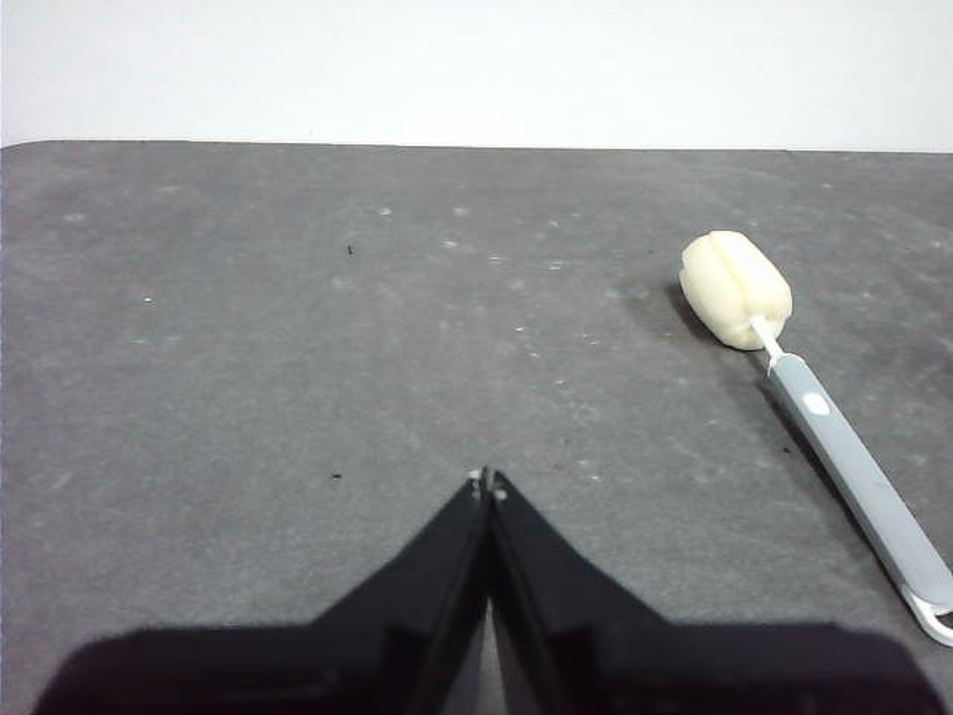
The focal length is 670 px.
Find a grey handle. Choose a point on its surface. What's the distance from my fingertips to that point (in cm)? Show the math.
Where the fingertips would meet: pixel (487, 495), depth ≈ 13.3 cm
Grey handle: pixel (909, 554), depth ≈ 26.5 cm
Forward = object depth − fingertip depth = 26.5 − 13.3 = 13.2 cm
Right of the fingertips ≈ 16.5 cm
Down from the fingertips ≈ 5.0 cm
Total distance = √(forward² + right² + down²) = √(13.2² + 16.5² + 5.0²) = 21.7 cm
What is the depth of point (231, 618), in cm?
23.4
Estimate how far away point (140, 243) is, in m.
0.484
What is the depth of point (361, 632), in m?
0.057
